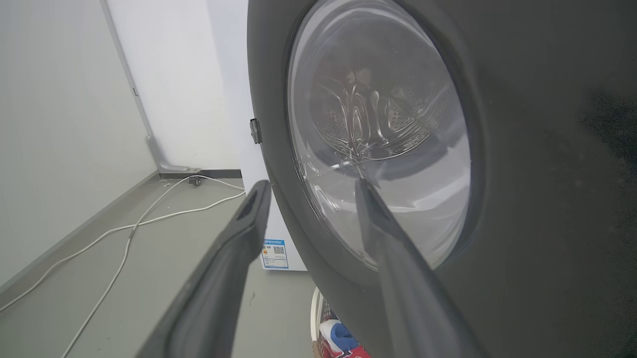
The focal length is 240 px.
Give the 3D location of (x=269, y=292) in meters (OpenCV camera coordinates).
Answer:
(-0.131, 0.334, 0.672)

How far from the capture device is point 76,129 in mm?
843

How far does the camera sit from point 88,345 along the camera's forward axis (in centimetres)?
56.1

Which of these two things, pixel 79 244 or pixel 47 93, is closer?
pixel 47 93

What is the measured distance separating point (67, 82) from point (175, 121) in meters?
0.405

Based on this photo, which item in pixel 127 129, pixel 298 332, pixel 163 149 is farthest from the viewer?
pixel 163 149

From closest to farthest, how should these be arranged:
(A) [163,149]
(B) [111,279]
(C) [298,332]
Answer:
(C) [298,332], (B) [111,279], (A) [163,149]

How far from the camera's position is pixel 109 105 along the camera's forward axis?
3.175 ft

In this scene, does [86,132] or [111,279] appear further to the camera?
[86,132]

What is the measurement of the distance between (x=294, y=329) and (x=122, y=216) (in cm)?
93.9

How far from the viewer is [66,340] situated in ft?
1.873

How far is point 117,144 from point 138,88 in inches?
10.87

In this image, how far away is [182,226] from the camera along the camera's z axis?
95.5cm

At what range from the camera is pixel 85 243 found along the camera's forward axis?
2.909 feet

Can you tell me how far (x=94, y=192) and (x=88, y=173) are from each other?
78mm

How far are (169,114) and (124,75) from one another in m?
0.236

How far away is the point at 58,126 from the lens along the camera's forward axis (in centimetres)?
78.2

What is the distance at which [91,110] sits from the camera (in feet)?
2.937

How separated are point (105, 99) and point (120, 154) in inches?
9.19

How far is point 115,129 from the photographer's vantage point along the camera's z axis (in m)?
0.999

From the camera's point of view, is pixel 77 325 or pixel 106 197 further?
pixel 106 197

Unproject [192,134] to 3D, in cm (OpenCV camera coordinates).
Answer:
(-59.8, -17.7, 117.3)

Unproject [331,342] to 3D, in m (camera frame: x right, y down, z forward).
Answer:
(0.024, 0.280, 0.393)
